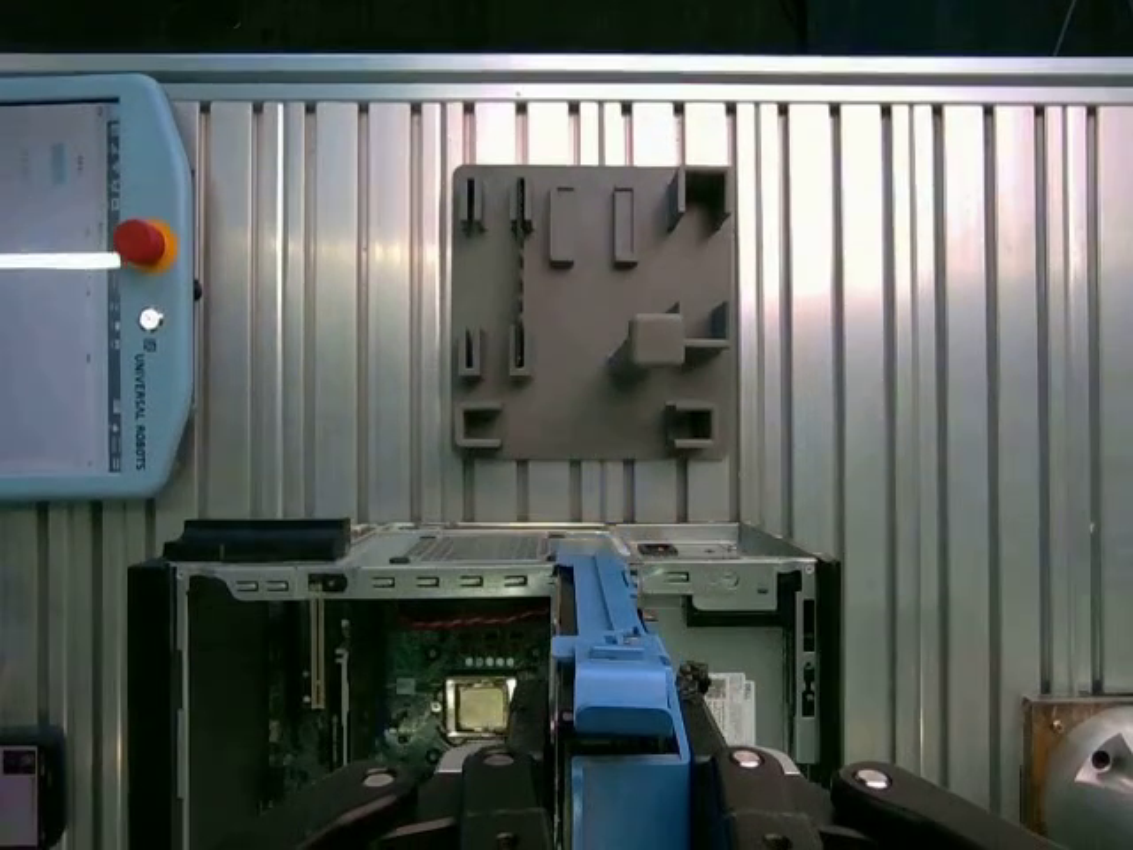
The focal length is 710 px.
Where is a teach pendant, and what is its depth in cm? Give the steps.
Pixel: (89, 282)
Opposite edges: (98, 78), (98, 498)
Size in the image = 498 − 78 = 420 px
Real size ≈ 29.0 cm
Depth = focal length × real size ÷ size in the image = 710 × 29.0 ÷ 420 = 49.0 cm
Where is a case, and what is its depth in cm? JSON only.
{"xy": [231, 585], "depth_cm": 34.7}
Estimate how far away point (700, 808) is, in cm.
12.0
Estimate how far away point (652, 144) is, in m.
0.526
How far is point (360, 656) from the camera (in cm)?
45.7
